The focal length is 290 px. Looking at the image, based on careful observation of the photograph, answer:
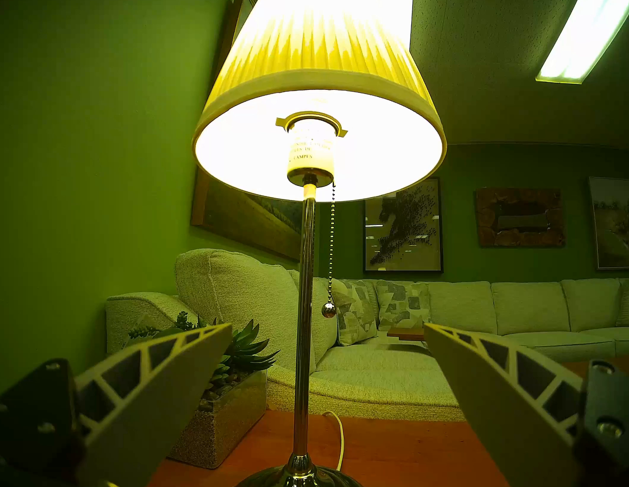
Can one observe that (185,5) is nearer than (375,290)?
Yes

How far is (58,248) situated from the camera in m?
0.574

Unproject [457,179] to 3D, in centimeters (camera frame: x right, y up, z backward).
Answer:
(144.8, 66.5, -283.7)

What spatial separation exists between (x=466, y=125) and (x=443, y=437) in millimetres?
2885

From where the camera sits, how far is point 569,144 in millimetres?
2576

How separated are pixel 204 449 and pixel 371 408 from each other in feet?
1.005

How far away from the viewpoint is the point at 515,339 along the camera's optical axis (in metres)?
1.923

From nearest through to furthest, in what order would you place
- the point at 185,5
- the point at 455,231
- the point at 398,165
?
the point at 398,165 → the point at 185,5 → the point at 455,231

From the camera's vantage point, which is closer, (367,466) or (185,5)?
(367,466)

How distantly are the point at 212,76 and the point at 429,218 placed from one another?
234.4cm

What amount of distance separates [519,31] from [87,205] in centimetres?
243.5

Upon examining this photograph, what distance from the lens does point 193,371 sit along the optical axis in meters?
0.084

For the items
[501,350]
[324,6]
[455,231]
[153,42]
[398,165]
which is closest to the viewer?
[501,350]

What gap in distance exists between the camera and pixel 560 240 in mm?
2473

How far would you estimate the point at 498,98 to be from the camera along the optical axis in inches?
85.93

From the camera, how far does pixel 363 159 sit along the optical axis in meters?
0.314

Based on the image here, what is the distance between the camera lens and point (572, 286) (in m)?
2.149

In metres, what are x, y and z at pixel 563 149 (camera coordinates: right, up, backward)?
(2.598, 1.007, -2.600)

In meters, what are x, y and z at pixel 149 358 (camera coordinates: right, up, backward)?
(-0.045, -0.031, -0.074)

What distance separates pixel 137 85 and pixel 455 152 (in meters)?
2.934

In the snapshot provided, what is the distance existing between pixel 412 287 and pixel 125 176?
209.8 centimetres

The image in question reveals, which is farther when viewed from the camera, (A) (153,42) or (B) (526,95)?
(B) (526,95)

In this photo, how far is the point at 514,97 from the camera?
2135 mm
